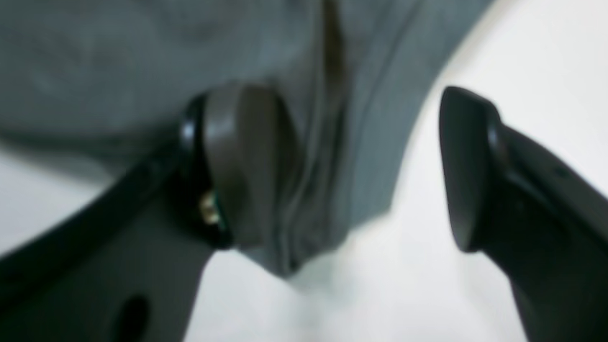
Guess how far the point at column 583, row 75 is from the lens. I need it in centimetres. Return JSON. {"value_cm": 13.1}
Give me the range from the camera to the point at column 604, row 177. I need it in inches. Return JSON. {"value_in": 5.6}
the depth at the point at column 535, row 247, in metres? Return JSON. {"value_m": 0.071}
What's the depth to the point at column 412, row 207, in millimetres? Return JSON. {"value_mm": 156}
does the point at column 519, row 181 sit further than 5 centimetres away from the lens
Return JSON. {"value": true}
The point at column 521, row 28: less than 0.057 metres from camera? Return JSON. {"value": false}
